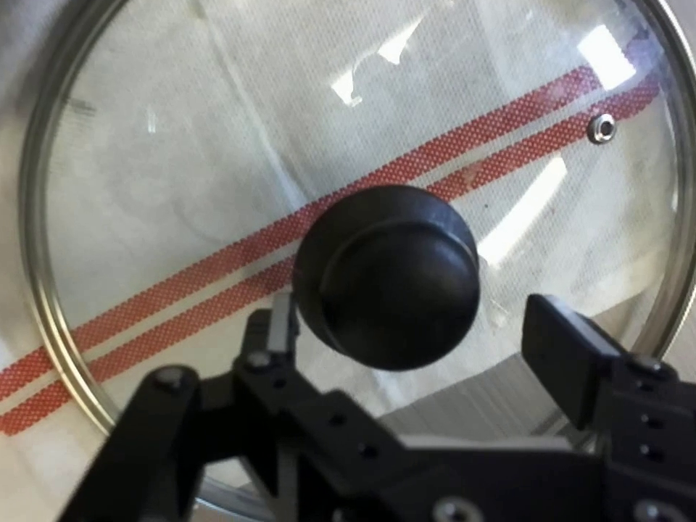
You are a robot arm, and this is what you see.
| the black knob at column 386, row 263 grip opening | 5.7 cm. |
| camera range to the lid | 18.7 cm. |
